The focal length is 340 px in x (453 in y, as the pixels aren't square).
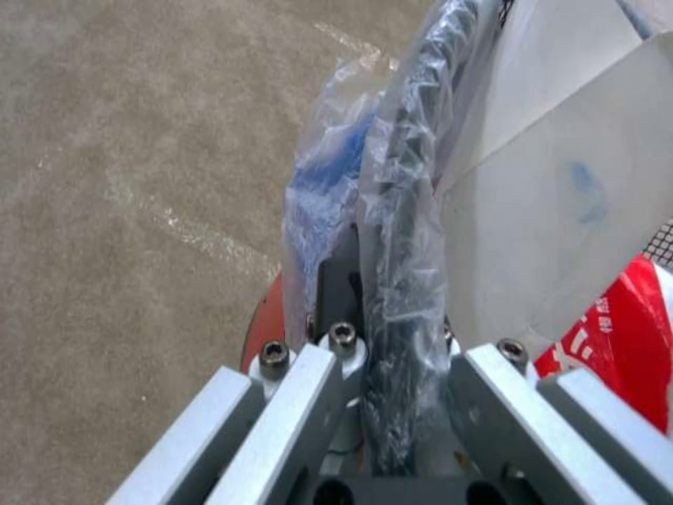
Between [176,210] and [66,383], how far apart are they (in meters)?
0.24

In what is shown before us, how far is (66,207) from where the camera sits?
0.53 m

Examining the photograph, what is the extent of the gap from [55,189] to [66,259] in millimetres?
107

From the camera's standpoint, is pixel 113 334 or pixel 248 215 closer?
pixel 113 334

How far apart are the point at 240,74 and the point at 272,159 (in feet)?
0.67

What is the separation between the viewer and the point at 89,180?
1.827ft

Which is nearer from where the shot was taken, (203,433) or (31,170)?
(203,433)

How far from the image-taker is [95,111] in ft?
2.03

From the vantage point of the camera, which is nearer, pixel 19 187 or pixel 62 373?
pixel 62 373

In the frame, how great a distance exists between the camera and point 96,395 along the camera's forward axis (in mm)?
427

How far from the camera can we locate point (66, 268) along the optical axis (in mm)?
486

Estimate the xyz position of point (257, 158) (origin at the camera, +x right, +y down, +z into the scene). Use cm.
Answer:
(-15.3, -13.2, 66.2)

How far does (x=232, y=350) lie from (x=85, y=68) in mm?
532

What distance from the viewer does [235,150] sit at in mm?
658

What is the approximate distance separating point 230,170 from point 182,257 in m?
0.16

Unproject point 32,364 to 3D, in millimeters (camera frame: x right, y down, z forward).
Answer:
(-385, 110, 426)

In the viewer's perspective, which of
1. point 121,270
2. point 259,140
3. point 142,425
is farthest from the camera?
point 259,140

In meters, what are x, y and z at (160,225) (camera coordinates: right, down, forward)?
(-0.286, -0.029, 0.551)

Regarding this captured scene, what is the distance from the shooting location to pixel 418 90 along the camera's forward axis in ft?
0.35

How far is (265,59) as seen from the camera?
0.80 m

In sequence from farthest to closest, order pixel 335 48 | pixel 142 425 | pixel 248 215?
pixel 335 48
pixel 248 215
pixel 142 425

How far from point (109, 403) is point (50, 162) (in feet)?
1.11

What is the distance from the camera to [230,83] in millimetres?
737
